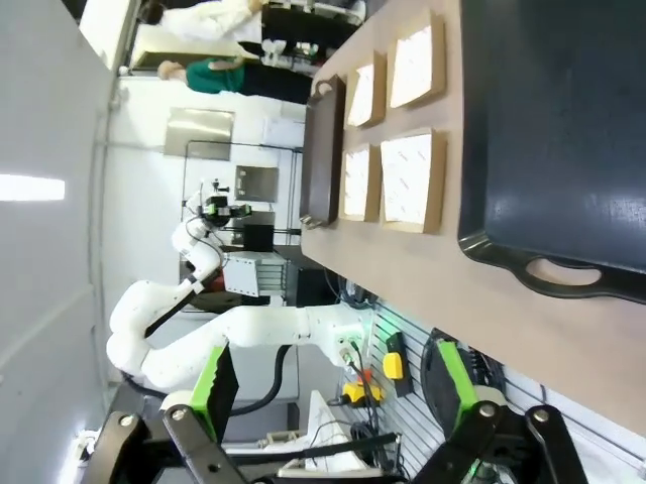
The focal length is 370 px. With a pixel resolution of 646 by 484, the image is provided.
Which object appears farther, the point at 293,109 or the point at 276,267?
the point at 293,109

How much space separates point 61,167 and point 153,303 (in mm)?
2575

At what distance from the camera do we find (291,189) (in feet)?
14.722

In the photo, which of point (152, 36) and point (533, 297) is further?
point (152, 36)

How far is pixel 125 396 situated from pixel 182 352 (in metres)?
3.916

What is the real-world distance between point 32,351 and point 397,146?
2.899 m

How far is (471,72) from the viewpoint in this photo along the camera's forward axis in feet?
1.242

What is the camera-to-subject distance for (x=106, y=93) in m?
3.379

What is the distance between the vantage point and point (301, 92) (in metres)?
2.792

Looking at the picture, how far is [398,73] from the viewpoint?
552mm

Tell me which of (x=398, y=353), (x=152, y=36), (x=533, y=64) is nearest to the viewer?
(x=533, y=64)

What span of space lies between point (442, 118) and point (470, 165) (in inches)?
4.75

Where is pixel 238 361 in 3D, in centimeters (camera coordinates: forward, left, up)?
(430.9, 105.7, -137.5)

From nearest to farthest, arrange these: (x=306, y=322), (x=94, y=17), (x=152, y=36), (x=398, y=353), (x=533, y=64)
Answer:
(x=533, y=64) → (x=398, y=353) → (x=306, y=322) → (x=94, y=17) → (x=152, y=36)

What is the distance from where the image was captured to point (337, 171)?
0.857m

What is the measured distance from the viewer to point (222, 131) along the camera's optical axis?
13.567 ft

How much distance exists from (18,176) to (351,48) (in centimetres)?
242.4

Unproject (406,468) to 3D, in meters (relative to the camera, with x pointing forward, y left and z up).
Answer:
(0.758, -0.197, -0.525)

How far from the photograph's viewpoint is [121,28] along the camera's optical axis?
319.7 centimetres

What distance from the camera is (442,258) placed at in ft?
1.573

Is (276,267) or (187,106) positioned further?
(187,106)

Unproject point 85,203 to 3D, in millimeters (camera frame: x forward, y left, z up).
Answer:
(3202, 2465, 487)

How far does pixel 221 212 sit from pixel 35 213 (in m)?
2.247
